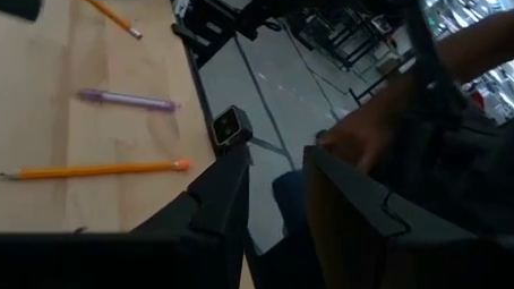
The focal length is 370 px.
Determine if the end effector, advanced 20 centimetres along its pointing direction, would still be short of the orange pencil at 181,164. Write 1 for yes and 0 for no.
Answer: 1
In this wrist-cam shot, is the orange pencil at 181,164 on the left or the right side of the fingers?
Answer: left
Tell me the up/down offset of the orange pencil at 181,164 relative to the end effector's line of sight in the wrist image. I need it in centimetres. Just the number. Count down as positive.
Answer: 16.0
